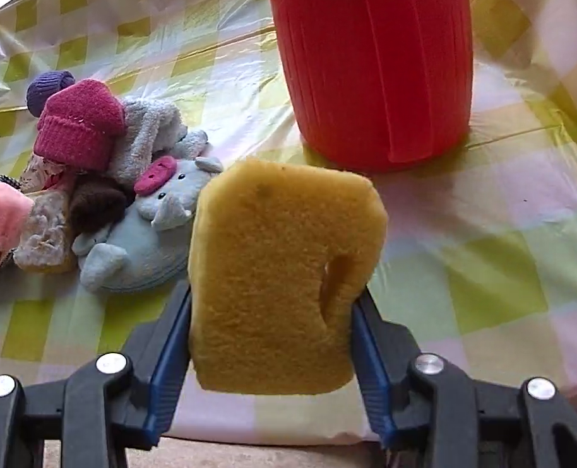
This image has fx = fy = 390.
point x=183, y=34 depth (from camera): 46.2 centimetres.
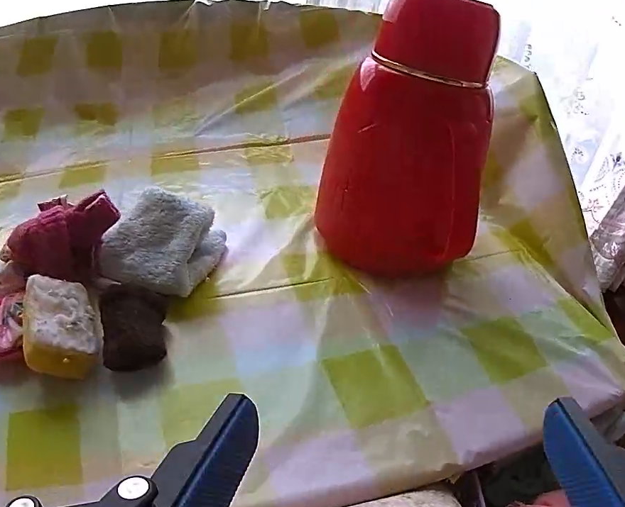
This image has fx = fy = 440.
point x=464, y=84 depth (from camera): 27.9 centimetres.
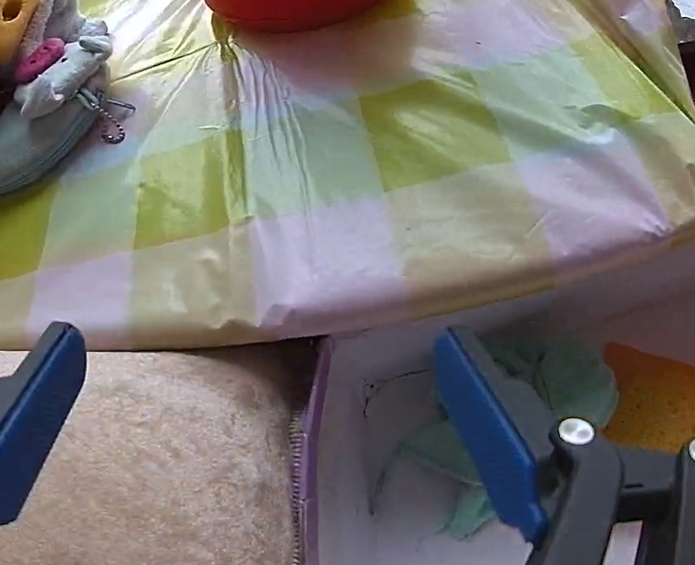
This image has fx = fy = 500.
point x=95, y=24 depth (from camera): 27.9 centimetres.
